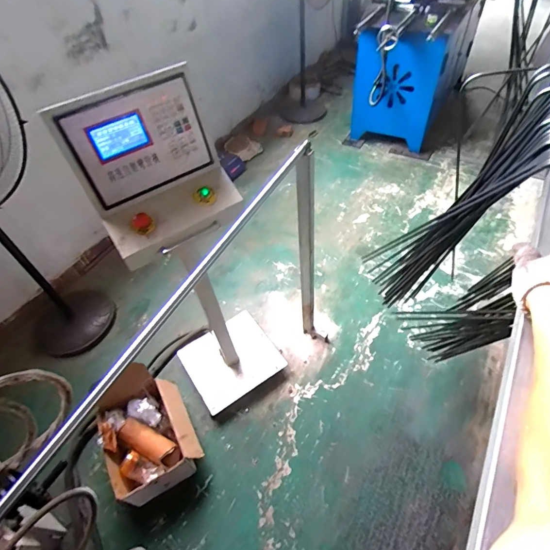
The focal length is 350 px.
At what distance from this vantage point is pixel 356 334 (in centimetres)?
176.6

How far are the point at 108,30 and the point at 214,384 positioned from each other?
1.720 m

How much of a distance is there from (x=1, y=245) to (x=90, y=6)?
1.068 m

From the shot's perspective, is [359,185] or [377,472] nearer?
[377,472]

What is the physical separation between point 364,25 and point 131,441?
2562 mm

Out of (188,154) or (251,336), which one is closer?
(188,154)

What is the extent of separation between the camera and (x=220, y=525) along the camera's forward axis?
4.235 ft

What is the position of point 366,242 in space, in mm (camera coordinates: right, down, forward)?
(553, -197, 2145)

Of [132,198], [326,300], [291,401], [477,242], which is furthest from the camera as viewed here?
[477,242]

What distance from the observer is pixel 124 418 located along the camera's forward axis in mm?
1403

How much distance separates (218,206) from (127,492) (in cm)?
107.5

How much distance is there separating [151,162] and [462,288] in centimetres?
168.5

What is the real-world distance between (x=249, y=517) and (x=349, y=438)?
49.4 cm

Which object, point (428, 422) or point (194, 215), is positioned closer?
point (194, 215)

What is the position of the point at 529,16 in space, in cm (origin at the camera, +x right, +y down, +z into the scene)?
(114.1, -115.9, 161.7)

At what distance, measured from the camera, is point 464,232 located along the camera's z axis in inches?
39.81

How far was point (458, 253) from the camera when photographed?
2.054 metres

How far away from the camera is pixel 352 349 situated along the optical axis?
1720 mm

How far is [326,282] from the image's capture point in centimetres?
197.2

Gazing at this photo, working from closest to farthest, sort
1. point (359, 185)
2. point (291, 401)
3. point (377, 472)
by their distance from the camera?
point (377, 472), point (291, 401), point (359, 185)

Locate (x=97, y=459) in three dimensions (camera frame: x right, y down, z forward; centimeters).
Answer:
(-73.7, 76.7, 145.2)

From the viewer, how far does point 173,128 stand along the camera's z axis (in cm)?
89.5

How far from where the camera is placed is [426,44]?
214.7 centimetres
